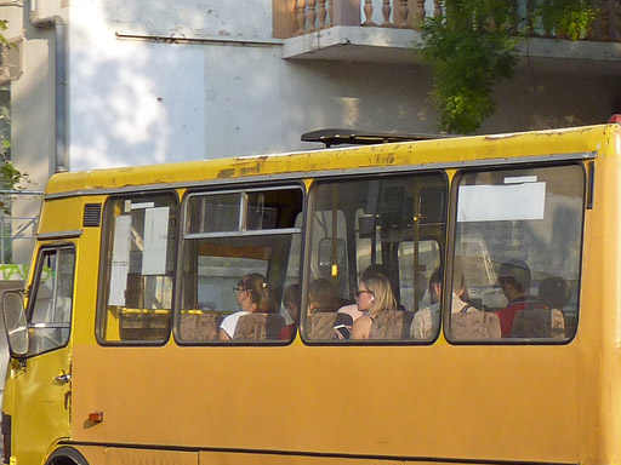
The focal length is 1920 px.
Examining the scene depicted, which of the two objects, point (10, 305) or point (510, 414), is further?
point (10, 305)

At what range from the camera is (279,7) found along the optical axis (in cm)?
2922

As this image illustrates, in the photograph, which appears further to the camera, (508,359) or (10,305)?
(10,305)

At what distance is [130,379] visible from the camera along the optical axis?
12.5m

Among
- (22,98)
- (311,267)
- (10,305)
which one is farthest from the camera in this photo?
(22,98)

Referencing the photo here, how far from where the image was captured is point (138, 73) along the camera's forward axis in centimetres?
2843

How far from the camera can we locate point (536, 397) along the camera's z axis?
9733 mm

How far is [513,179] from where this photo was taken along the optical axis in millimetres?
10072

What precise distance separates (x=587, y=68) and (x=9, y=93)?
29.5 ft

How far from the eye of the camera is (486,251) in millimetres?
10125

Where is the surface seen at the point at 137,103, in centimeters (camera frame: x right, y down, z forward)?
(-253, -190, 2840)

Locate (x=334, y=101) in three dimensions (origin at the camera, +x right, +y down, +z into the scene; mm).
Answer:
(364, -2020, 29499)

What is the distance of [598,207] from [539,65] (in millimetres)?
20099

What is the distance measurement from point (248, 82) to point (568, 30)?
16.8 ft

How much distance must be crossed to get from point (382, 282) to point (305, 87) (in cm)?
1879

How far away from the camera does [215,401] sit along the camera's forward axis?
466 inches

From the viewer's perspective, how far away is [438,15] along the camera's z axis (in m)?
27.3

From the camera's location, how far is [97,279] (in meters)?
12.9

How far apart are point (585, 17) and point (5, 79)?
29.5 ft

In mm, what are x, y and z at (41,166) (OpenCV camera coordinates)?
(-3959, -978, 28718)

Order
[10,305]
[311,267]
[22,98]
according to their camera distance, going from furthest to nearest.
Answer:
[22,98] → [10,305] → [311,267]

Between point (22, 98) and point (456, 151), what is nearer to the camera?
point (456, 151)

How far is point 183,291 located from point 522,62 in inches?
696
